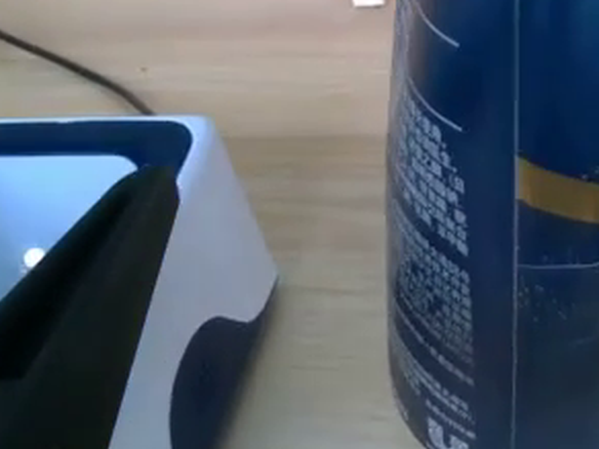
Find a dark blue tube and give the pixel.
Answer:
(530,146)

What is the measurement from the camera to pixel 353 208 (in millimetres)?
241

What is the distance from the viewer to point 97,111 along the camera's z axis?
33.3cm

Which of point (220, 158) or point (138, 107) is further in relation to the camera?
point (138, 107)

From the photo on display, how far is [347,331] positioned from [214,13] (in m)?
0.239

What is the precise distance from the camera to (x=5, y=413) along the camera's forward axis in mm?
75

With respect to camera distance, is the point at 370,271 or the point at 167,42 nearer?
the point at 370,271

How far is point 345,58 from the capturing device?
0.311m

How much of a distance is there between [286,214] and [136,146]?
81 mm

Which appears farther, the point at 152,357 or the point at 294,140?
the point at 294,140

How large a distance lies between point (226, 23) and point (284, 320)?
0.209 meters

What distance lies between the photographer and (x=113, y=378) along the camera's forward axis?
0.098 meters

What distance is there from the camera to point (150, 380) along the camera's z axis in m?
0.151

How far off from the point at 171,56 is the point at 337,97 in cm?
10.7

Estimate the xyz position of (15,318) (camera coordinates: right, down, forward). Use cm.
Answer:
(-3.4, 1.1, 8.7)

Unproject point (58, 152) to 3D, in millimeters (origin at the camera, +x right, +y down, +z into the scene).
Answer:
(-62, -19, 184)

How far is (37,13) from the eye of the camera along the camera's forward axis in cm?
43.6

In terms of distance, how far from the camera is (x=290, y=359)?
202 millimetres
